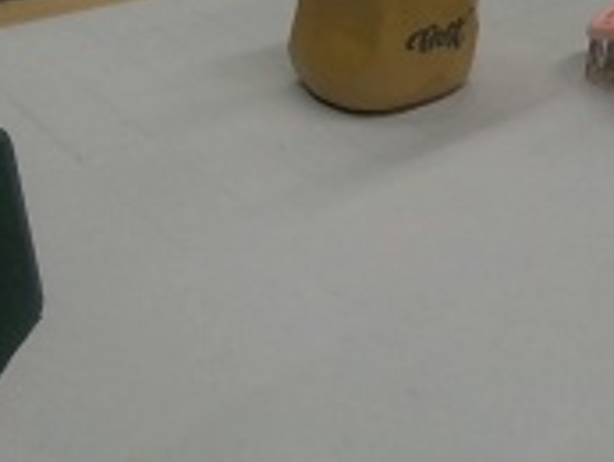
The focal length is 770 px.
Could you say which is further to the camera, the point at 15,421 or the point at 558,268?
the point at 558,268

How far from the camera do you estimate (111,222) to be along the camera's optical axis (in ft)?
0.868

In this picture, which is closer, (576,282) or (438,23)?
(576,282)

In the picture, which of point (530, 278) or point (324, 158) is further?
point (324, 158)

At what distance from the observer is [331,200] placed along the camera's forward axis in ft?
0.901

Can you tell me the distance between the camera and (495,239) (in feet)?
0.836

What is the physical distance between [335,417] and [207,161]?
135 mm

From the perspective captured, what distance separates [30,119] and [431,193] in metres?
0.169

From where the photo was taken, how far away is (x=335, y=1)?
1.012 feet

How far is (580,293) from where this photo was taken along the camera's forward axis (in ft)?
0.759

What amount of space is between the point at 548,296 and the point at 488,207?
50mm

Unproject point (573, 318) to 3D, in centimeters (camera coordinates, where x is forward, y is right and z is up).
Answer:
(22.2, 7.9, -2.6)

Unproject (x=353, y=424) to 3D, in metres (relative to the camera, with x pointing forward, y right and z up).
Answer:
(0.191, 0.012, -0.048)

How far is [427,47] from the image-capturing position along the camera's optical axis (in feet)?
1.033

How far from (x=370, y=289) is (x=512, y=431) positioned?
64 millimetres

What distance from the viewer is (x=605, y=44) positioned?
34.6 centimetres

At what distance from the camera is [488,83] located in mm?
359

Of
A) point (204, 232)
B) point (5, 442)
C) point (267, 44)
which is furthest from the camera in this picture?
point (267, 44)

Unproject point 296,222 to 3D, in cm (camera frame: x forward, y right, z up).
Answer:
(26.4, -0.3, 0.3)

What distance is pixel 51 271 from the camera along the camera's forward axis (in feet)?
0.799

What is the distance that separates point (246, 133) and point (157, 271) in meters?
0.093

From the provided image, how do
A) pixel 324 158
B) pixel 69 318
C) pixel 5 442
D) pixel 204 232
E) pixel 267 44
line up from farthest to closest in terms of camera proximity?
pixel 267 44 → pixel 324 158 → pixel 204 232 → pixel 69 318 → pixel 5 442

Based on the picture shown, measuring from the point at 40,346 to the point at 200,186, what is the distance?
0.292ft
